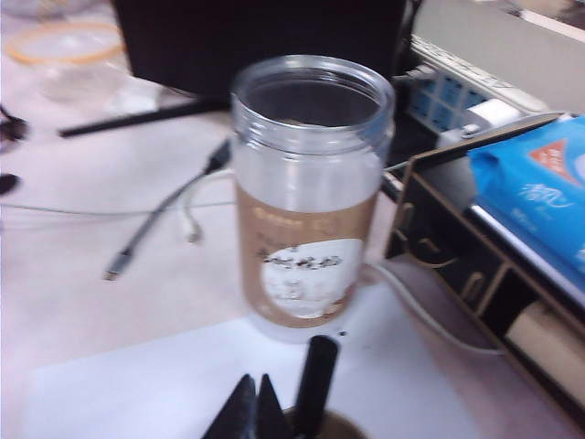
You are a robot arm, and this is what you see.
Query: Is the spot at pixel column 11, row 85 nearer to the camera than the spot at pixel column 537, row 283, or the other way round?
Result: spot at pixel column 537, row 283
Query: Under 10cm from the camera, the spot at pixel column 26, row 407? True or false?
Result: False.
Query: Which of the spot at pixel column 172, row 273 and the spot at pixel column 247, row 277 is at the front, depth-wise?
Result: spot at pixel column 247, row 277
Query: What is the depth separation between the spot at pixel column 554, row 154 and the spot at pixel column 178, row 110, the farther of the two, in cm? Digits only.
Result: 32.2
Query: Taking depth into account, what's the distance between the spot at pixel column 537, row 283 and the spot at pixel column 26, row 407, in cm? Digits only.
Result: 35.6
Query: How far off is the spot at pixel column 178, row 110 from the spot at pixel column 247, row 277, in cm? Digits only.
Result: 36.9
